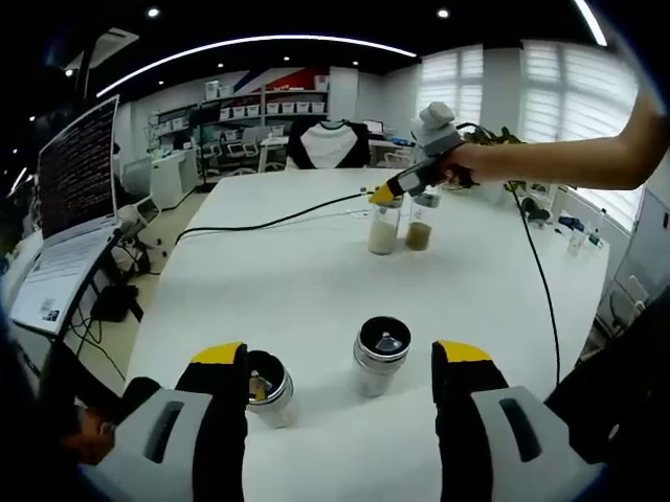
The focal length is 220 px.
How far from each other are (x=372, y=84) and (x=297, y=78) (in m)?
1.747

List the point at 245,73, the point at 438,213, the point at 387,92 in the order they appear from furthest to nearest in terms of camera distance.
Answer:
the point at 387,92 > the point at 245,73 > the point at 438,213

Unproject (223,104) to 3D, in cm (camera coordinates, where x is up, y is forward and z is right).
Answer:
(317.8, 351.6, -259.9)

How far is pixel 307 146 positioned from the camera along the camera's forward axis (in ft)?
3.718

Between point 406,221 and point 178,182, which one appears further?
point 178,182

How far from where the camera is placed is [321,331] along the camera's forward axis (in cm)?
26.9

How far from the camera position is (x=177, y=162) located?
2430mm

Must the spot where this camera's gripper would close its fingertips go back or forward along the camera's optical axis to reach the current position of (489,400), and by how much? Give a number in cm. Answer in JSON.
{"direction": "back", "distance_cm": 7.3}

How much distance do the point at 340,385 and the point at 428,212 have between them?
1.124ft

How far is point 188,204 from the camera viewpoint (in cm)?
268.3

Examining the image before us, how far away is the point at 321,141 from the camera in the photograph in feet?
3.704

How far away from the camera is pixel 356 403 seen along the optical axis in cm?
18.8

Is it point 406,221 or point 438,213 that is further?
point 438,213

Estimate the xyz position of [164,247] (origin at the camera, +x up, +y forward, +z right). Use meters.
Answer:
(0.022, 1.714, -1.813)

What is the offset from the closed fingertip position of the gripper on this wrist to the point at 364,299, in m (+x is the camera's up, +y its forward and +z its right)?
(-0.024, 0.198, 0.036)

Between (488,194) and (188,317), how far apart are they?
1.110 meters

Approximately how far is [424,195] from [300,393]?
0.381m

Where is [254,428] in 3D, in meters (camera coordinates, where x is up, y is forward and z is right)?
(-0.176, 0.150, -0.086)

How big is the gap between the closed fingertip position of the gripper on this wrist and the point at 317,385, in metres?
0.127

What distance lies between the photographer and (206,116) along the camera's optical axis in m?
2.460

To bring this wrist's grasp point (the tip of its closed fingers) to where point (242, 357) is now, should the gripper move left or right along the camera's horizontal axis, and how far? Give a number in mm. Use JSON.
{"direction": "left", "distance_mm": 48}

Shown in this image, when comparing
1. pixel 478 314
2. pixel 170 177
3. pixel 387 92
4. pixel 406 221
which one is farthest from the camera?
pixel 387 92

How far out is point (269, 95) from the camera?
3.703m

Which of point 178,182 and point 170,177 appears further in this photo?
point 178,182

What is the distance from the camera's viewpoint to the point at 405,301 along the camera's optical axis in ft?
1.053

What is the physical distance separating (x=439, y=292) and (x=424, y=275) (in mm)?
47

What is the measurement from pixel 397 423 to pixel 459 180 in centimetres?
32.0
